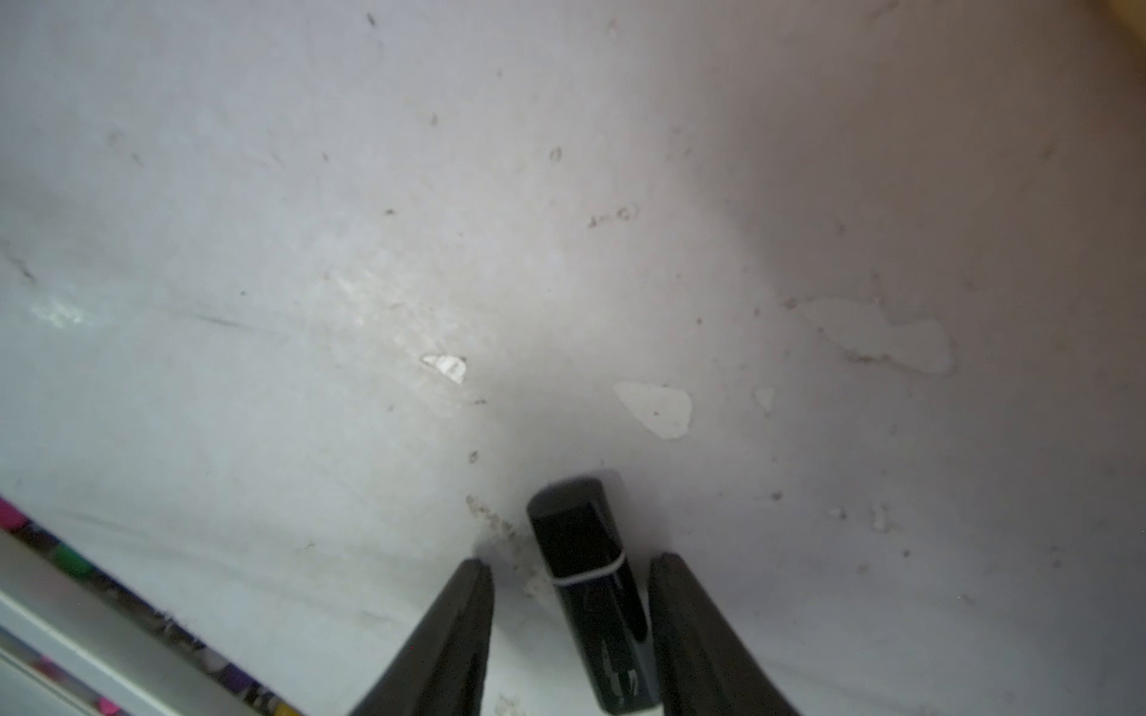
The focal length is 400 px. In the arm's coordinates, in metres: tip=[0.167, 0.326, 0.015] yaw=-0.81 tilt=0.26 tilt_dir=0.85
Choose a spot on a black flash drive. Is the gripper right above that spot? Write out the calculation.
Black flash drive: pixel (592, 589)
Spot straight below the gripper: (568, 580)
Error right in the image ~ 0.005 m
Error up in the image ~ 0.005 m (measured in the arm's xy plane; from this camera angle, the point appears below the landing spot)
Image right, in the arm's axes = (cos(yaw), sin(yaw)) = (cos(-0.81), sin(-0.81)) = (0.689, -0.724)
Image up, in the arm's axes = (-sin(yaw), cos(yaw)) = (0.724, 0.689)
Move = error right * image right + error up * image up = 0.005 * (0.689, -0.724) + 0.005 * (0.724, 0.689) = (0.007, 0.000) m
New position = tip + move = (0.167, 0.326) + (0.007, 0.000) = (0.174, 0.326) m
Distance to move = sqrt(0.007**2 + 0.000**2) = 0.007 m
Lined up (within 0.02 m)? 0.007 < 0.02, so yes
